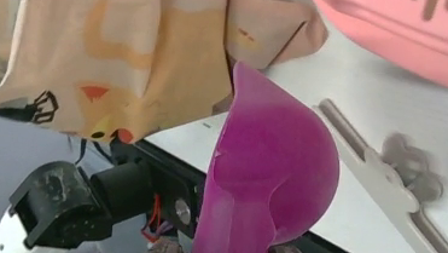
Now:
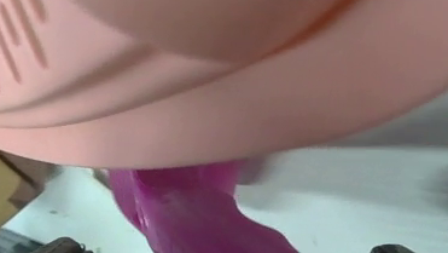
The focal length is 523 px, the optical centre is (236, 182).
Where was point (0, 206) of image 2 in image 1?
[205, 108]
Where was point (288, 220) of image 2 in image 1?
out of view
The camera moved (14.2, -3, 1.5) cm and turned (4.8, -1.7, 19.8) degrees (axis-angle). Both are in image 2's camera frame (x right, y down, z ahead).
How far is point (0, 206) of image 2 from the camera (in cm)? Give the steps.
Match in image 1: (205, 108)
Lens distortion: small
With the camera's turn undone = (205, 108) rotated by (-4.8, 1.7, -19.8) degrees = (205, 164)
Disparity in x = 205 - 0 = 205 px
Pixels from centre = 205 - 236 = -31 px
Depth = (focal length · move right - pixels from centre · move ahead) / disparity = (523 · 14.2 - (-31) · 1.5) / 205 = (7426.6 - (-46.5)) / 205 = 7473.1 / 205 = 36.5 cm
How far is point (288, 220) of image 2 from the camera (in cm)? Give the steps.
Match in image 1: out of view, so can't triangulate
Estimated depth ≈ 22.0 cm
